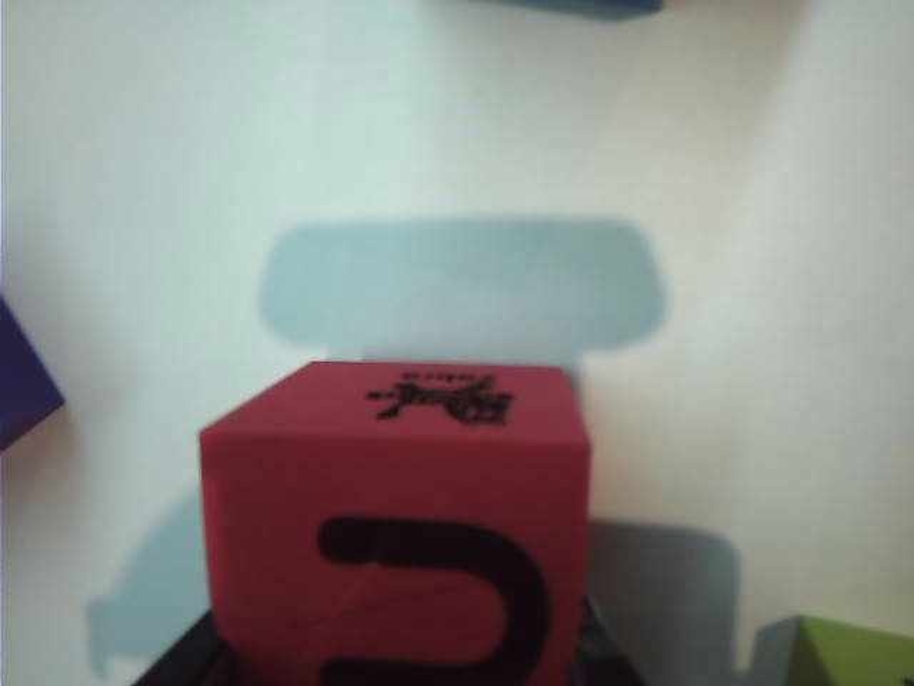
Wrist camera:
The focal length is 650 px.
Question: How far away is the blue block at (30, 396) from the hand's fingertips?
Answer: The distance separating the blue block at (30, 396) from the fingertips is 4.5 in.

